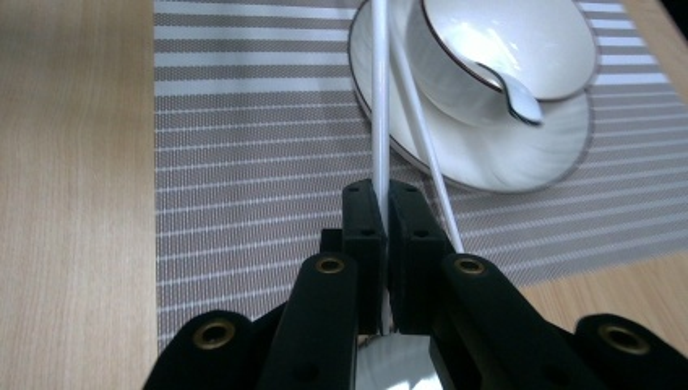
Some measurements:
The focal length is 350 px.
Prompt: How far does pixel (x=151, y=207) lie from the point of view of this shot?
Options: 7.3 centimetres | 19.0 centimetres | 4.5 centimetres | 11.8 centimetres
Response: 19.0 centimetres

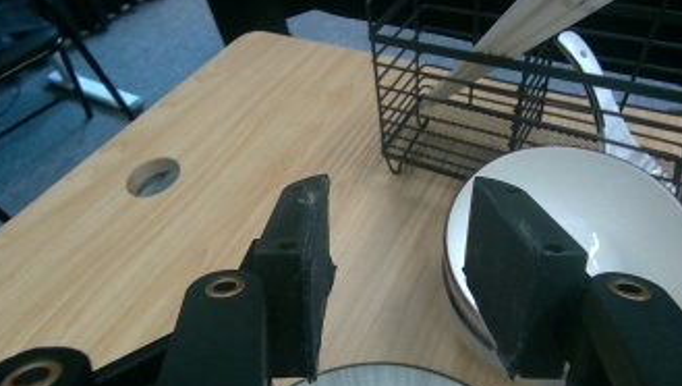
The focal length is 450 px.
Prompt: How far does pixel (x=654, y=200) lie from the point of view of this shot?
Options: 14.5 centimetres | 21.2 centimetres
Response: 21.2 centimetres

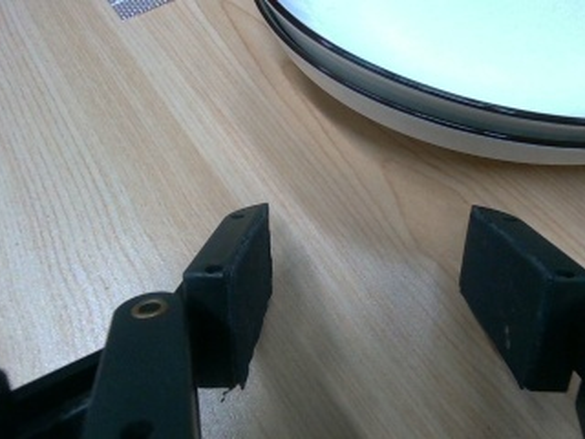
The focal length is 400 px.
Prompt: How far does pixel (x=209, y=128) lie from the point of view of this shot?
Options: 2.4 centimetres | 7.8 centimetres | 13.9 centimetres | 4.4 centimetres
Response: 13.9 centimetres

